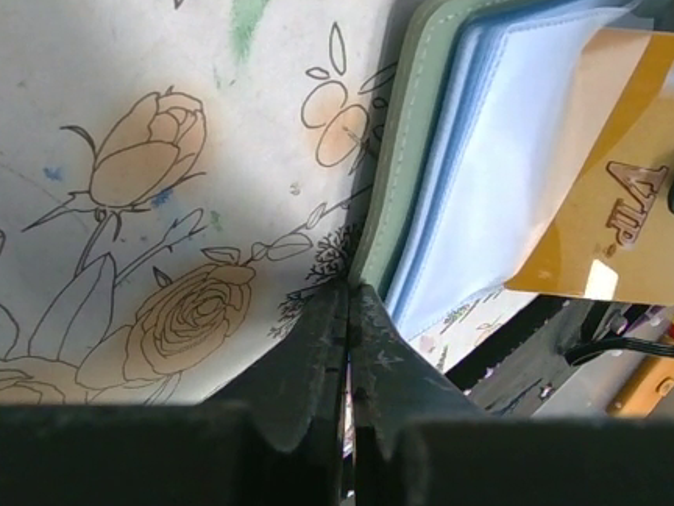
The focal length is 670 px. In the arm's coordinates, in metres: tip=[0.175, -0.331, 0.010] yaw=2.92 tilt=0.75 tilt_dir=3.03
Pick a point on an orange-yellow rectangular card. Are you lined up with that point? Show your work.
Orange-yellow rectangular card: pixel (620, 252)
Where the gripper would land if lowered vertically: (334, 287)
Gap right in the picture: about 0.078 m
Gap up in the picture: about -0.021 m (as if seen from straight overhead; perspective puts the point's pixel above the landing spot)
Picture right, in the arm's axes = (cos(yaw), sin(yaw)) = (cos(2.92), sin(2.92)) = (-0.976, 0.220)
Picture up, in the arm's axes = (-sin(yaw), cos(yaw)) = (-0.220, -0.976)
Move = gap right * picture right + gap up * picture up = 0.078 * (-0.976, 0.220) + (-0.021) * (-0.220, -0.976) = (-0.072, 0.038) m
New position = tip + move = (0.175, -0.331) + (-0.072, 0.038) = (0.103, -0.293) m
Length of the move = sqrt((-0.072)^2 + 0.038^2) = 0.081 m
Lined up (within 0.02 m)? 0.081 >= 0.02, so no
